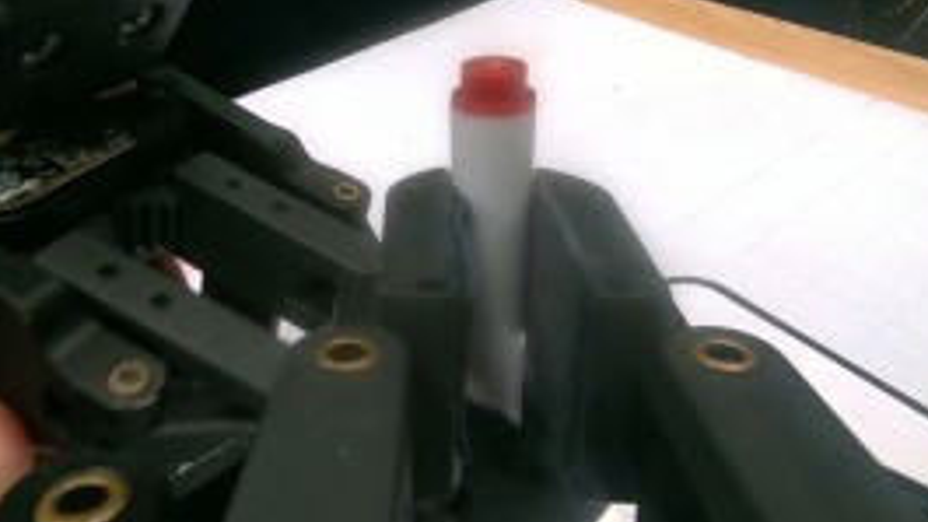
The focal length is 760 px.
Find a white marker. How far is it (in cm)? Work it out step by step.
Pixel: (495, 96)
Endpoints: (493, 57), (493, 408)
Span in the image = 408 - 57 = 351 px
Physical span ≈ 4.7 cm
Distance from the camera = focal length × physical span / span in the image = 760 × 4.7 / 351 = 10.2 cm
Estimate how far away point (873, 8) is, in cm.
165.4
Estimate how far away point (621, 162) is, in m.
0.376
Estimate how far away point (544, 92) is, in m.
0.446
